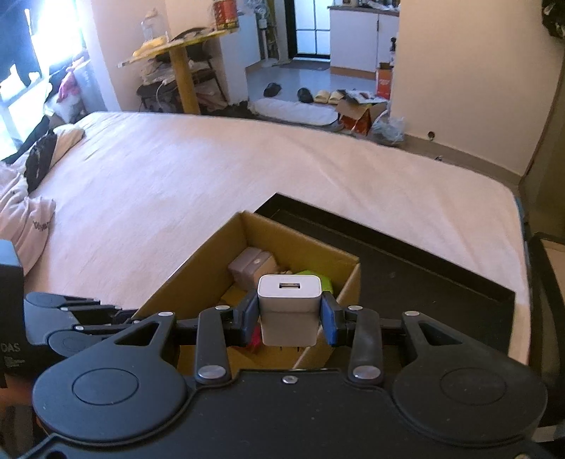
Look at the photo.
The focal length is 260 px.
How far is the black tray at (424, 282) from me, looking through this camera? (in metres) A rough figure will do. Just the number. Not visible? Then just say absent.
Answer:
0.34
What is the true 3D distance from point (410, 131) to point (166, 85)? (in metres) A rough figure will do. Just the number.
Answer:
1.49
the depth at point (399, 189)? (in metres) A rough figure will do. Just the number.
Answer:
0.47
